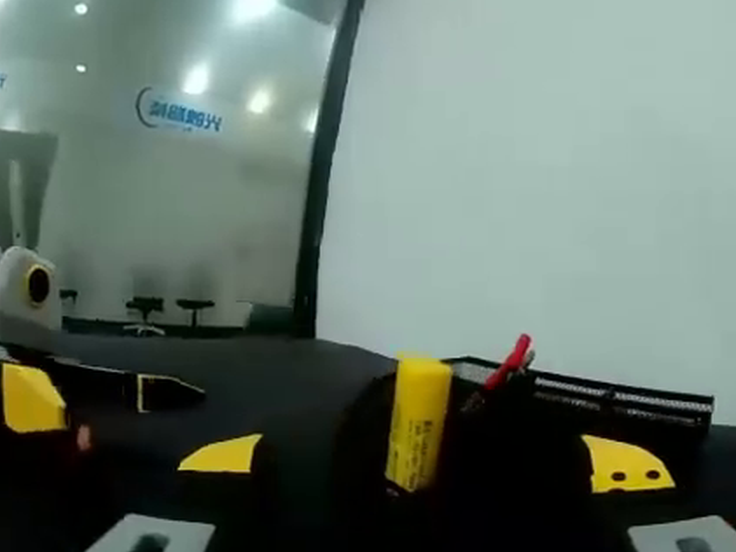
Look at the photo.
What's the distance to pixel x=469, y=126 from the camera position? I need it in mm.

669 mm.

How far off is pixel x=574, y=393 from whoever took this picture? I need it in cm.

21.7 cm.

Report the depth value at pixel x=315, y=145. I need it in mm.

1048 mm.

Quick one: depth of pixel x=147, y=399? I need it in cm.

21.2 cm.

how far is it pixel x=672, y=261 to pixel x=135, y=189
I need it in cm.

106.1 cm.

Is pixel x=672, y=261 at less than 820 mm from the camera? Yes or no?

Yes.

